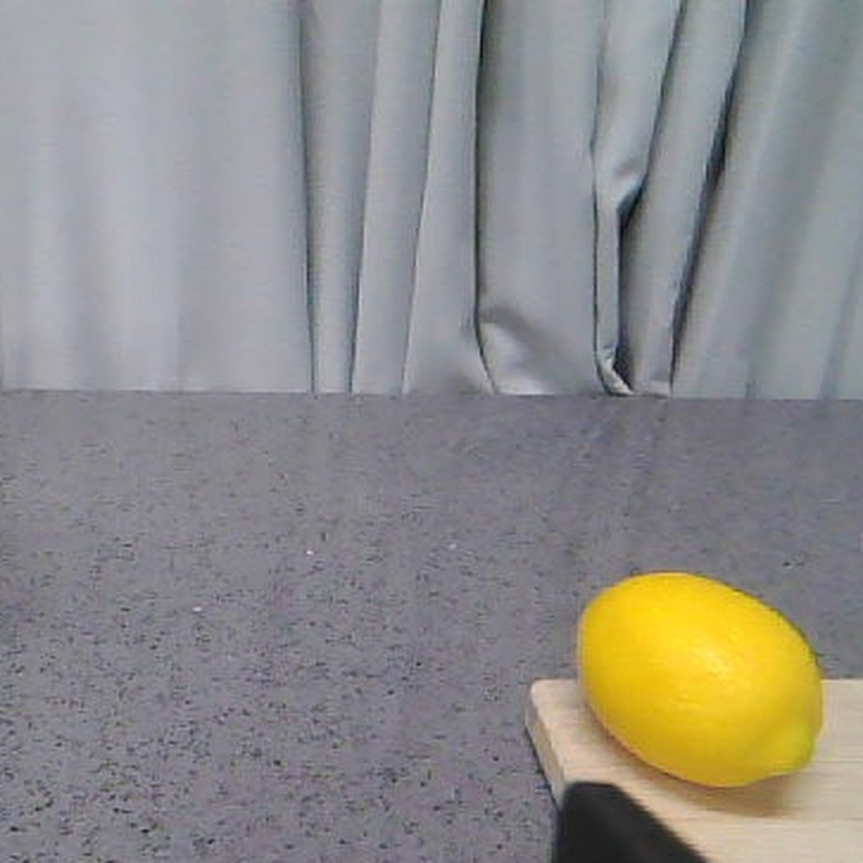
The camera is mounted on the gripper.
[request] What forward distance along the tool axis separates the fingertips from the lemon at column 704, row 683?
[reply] 0.240 m
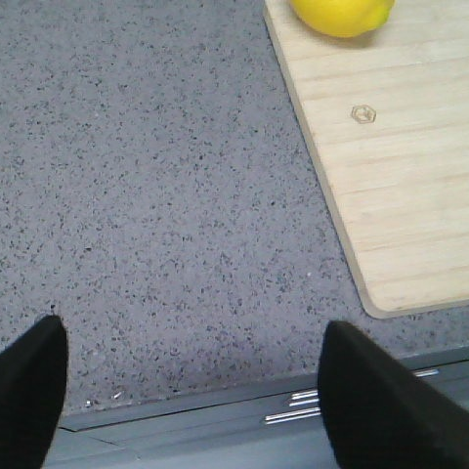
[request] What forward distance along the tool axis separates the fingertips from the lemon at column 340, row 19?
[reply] 0.271 m
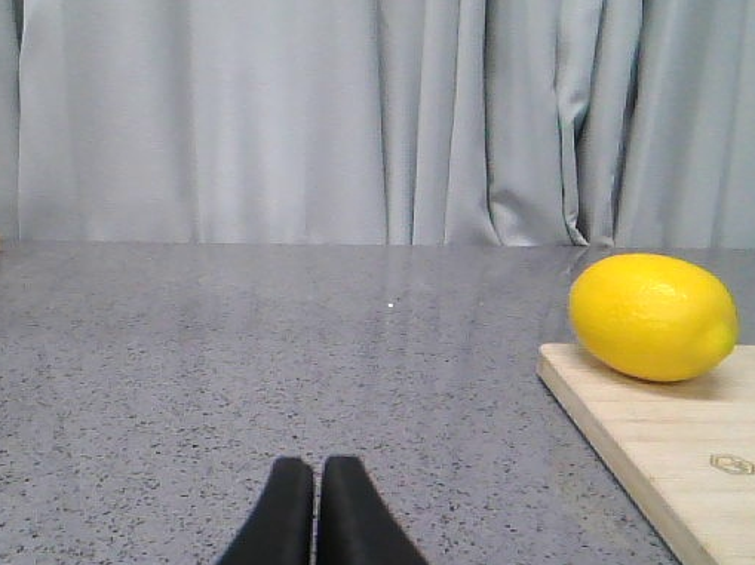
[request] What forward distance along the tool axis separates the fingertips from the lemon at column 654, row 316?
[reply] 0.237 m
